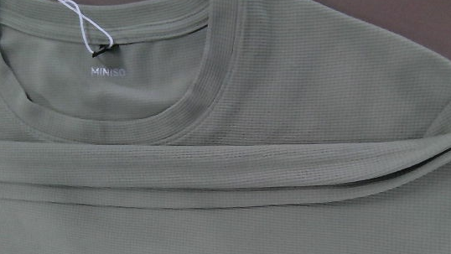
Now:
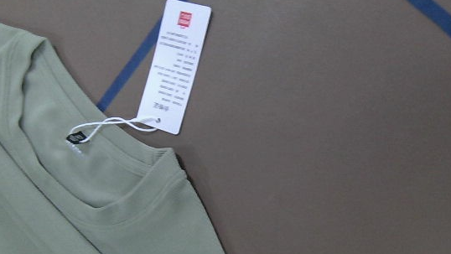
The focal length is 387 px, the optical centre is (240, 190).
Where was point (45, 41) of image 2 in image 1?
out of view
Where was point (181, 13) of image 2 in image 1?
out of view
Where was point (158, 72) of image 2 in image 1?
out of view
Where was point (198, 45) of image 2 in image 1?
out of view
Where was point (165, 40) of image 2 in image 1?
out of view
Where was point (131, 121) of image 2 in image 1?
out of view
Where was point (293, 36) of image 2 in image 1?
out of view
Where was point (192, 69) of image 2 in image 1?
out of view
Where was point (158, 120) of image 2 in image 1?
out of view
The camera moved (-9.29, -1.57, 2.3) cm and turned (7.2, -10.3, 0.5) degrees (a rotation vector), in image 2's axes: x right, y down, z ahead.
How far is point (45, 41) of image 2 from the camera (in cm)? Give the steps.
Same point in image 1: out of view, so can't triangulate
Estimated depth ≈ 34.6 cm
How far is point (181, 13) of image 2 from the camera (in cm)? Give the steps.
Same point in image 1: out of view, so can't triangulate
Estimated depth ≈ 30.0 cm
